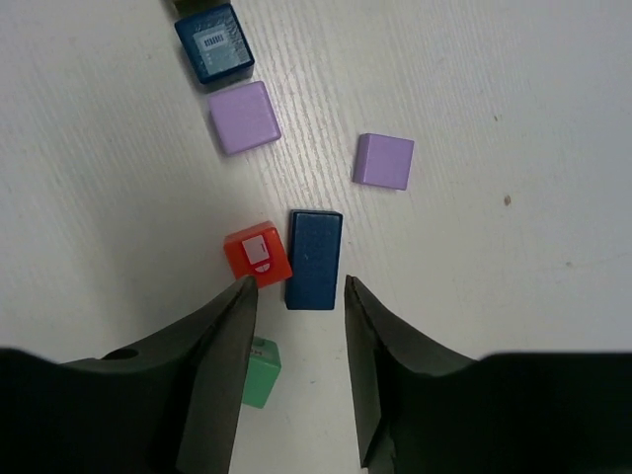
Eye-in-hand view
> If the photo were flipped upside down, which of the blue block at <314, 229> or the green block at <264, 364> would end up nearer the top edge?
The green block.
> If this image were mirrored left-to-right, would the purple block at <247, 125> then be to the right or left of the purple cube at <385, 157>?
Right.
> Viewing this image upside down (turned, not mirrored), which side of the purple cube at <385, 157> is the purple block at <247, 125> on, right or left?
Right.
